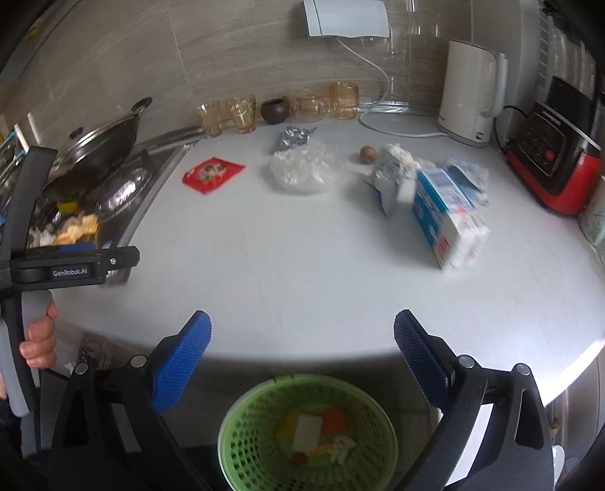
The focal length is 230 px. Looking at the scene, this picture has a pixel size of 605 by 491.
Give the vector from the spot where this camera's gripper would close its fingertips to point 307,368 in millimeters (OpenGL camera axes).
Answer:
(4, -76, -69)

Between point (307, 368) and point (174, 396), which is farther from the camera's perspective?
point (307, 368)

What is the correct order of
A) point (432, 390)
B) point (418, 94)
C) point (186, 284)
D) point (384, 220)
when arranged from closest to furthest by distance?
point (432, 390), point (186, 284), point (384, 220), point (418, 94)

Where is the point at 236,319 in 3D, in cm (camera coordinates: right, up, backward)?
(-6.7, -7.2, -22.3)

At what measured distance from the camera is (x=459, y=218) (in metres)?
0.19

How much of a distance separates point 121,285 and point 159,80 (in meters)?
0.57

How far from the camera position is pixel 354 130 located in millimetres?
462

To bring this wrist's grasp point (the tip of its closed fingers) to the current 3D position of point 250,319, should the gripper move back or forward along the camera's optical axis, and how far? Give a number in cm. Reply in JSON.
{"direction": "forward", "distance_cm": 9.2}

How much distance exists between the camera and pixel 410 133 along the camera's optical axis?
0.44m

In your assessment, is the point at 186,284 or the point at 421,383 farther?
the point at 186,284

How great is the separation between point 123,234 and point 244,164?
264mm

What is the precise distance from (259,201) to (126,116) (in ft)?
1.19

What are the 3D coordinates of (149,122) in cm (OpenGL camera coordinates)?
(-47.7, 39.4, -53.4)

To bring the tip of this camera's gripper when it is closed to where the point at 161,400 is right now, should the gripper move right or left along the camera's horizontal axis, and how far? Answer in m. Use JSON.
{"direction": "left", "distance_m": 0.049}

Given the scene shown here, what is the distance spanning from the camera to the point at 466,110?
1.153ft

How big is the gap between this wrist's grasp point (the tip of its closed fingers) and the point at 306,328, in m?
0.09

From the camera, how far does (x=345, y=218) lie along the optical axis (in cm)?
29.2

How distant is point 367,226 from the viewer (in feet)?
0.92

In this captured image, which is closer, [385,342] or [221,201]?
[385,342]

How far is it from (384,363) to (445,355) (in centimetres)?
14.3

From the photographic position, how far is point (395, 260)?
0.24m

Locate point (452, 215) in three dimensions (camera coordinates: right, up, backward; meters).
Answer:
(0.147, 0.033, -0.192)

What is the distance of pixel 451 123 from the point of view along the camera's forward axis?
40.5cm

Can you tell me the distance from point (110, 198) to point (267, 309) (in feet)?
1.50

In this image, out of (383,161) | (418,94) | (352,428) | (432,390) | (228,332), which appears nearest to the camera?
(432,390)

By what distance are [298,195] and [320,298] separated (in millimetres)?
166

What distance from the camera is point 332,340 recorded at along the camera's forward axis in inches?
7.87
